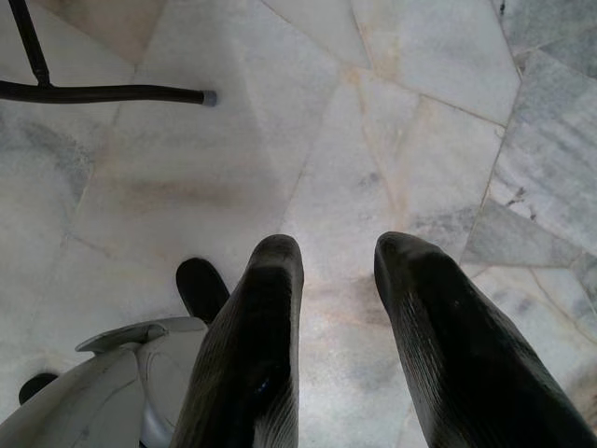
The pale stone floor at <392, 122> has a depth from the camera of 69 centimeters.
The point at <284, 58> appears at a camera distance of 68 centimeters.
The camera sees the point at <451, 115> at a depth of 70 centimeters.
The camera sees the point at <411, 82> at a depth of 69 centimeters.
